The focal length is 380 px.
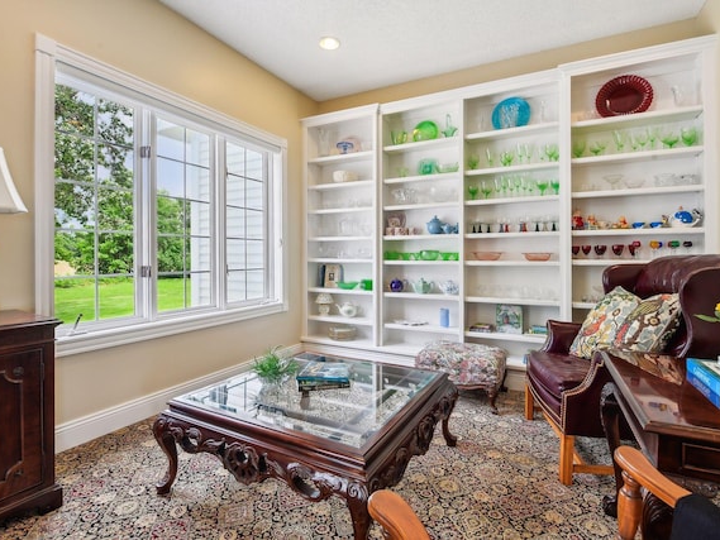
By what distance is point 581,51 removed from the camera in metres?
3.21

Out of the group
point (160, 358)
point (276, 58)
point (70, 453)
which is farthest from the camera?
point (276, 58)

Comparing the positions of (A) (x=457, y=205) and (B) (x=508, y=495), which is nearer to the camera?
(B) (x=508, y=495)

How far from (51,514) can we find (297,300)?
2.71 meters

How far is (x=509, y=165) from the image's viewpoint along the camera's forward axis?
3385 mm

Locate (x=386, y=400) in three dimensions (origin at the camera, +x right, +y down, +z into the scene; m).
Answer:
(0.13, 0.62, 1.81)

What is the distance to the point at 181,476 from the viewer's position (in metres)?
2.00

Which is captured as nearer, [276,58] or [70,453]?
[70,453]

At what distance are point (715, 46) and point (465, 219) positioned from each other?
2.06m

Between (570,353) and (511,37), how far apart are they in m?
2.57

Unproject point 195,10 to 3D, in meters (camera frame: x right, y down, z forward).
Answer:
(-1.21, -1.91, 2.82)

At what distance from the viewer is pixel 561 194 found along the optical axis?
307 cm

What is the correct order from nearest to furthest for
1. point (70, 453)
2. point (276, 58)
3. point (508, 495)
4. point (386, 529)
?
1. point (386, 529)
2. point (508, 495)
3. point (70, 453)
4. point (276, 58)

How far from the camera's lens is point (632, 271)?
2.56m

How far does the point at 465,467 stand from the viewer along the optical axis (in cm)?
205

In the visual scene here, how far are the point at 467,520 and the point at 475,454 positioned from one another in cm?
59

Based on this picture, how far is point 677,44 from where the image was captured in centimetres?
269

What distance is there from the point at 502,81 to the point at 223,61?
7.92ft

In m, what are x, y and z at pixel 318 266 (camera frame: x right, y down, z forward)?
(-0.48, -0.04, 4.43)

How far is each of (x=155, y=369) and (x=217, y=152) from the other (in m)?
1.84

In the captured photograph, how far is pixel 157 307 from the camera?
2.85 meters

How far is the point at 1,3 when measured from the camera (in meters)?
2.00

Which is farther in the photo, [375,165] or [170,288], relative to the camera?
[375,165]
